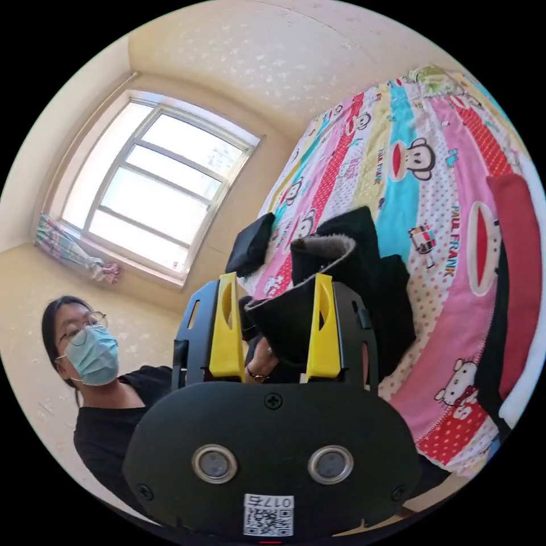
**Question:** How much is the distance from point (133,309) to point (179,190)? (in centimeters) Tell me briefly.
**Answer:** Close to 134.8 cm.

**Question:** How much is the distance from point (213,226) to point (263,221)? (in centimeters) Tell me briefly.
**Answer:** Close to 84.5 cm.

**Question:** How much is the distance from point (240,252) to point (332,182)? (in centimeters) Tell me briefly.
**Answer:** Close to 60.2 cm.

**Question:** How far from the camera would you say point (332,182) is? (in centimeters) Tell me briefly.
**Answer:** Its depth is about 59.3 cm.

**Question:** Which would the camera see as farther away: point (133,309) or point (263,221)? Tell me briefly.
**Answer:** My answer is point (133,309).

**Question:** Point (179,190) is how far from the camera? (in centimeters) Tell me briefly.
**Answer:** I'd estimate 144.0 cm.

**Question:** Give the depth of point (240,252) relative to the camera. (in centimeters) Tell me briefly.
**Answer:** It's about 89.3 cm away.

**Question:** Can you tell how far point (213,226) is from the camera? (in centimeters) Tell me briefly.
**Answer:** Roughly 151.1 cm.

